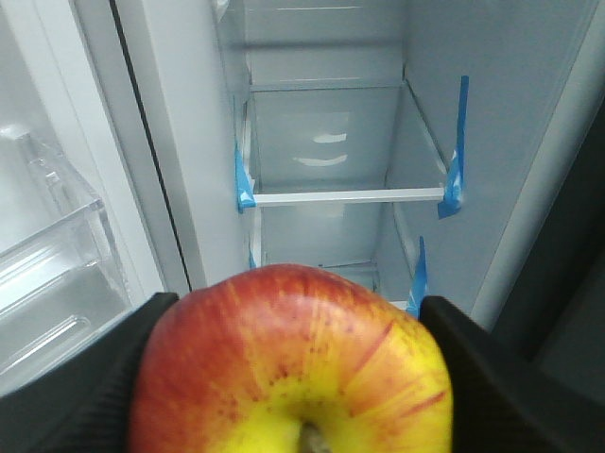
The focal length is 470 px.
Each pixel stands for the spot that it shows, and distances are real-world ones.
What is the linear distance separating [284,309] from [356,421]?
22mm

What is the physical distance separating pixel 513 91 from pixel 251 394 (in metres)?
0.53

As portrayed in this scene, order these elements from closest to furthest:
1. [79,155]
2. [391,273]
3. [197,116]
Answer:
[79,155]
[197,116]
[391,273]

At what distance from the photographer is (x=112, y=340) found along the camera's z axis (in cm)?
9.0

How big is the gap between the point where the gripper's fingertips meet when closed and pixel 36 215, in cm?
24.4

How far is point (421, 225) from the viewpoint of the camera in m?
0.89

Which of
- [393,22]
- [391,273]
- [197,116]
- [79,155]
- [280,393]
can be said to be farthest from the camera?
[391,273]

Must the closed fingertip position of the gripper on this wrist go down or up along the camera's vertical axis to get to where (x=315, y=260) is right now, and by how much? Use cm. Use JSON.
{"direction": "down", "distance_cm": 10.9}

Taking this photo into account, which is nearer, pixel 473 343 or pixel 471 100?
pixel 473 343

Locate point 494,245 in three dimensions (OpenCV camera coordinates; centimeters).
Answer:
(23.5, 4.3, 57.8)

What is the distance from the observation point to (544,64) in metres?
0.45

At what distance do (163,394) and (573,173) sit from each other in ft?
1.53

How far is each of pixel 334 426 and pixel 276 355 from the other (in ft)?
0.05

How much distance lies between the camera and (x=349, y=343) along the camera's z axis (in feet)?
0.26

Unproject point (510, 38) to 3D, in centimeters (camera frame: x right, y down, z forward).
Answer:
(22.9, -19.1, 52.1)

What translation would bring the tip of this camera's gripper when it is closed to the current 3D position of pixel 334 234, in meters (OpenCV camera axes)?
(0.084, 0.034, 1.132)

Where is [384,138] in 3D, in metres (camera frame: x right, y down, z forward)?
(0.186, -0.166, 1.070)

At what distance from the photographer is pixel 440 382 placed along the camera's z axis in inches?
3.48

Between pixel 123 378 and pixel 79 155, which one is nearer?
pixel 123 378

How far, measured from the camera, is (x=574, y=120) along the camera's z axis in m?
0.43

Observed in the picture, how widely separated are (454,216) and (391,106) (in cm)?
38.5

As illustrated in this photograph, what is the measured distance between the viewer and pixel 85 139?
25.9 cm

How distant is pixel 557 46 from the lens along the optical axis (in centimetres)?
43.1

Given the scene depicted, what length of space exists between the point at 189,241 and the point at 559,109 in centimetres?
35.6

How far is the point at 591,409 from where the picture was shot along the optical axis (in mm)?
72

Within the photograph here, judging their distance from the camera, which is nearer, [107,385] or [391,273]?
[107,385]

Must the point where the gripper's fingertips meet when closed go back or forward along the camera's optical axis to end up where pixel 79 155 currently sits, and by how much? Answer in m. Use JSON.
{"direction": "forward", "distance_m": 0.138}
